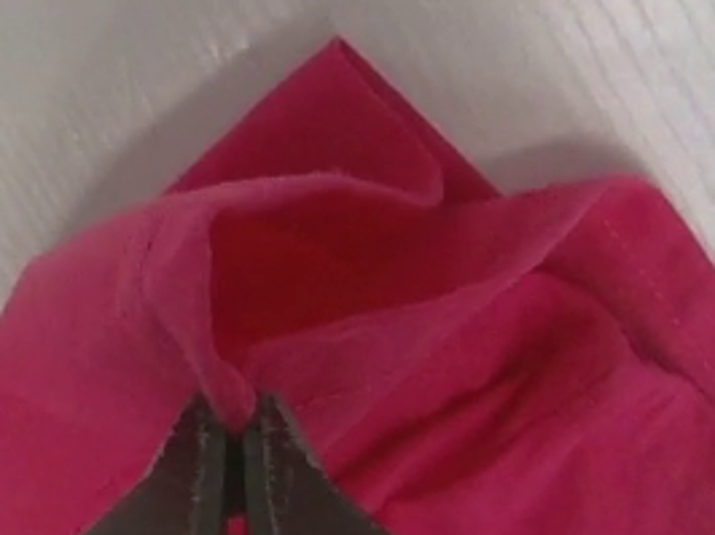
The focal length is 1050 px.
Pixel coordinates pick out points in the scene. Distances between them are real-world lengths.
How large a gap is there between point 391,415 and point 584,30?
0.09m

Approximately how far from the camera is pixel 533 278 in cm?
21.6

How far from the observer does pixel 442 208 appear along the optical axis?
0.21 m

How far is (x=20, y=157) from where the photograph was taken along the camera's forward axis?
0.23 metres

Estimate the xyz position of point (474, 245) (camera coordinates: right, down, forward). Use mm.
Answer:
(23, -4, 212)

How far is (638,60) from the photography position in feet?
0.68

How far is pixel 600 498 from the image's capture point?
23.5cm

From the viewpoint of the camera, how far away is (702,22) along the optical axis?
0.20 meters

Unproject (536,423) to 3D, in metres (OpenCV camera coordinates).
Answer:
(0.037, 0.032, 0.223)

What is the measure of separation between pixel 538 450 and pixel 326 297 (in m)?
0.06

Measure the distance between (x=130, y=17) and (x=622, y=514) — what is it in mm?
151

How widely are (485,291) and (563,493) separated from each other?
0.05 m

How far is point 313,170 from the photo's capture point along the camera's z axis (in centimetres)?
21.6

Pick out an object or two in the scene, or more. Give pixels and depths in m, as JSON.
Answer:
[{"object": "pink t-shirt", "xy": [455, 383], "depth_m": 0.224}]

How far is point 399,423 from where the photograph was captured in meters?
0.23
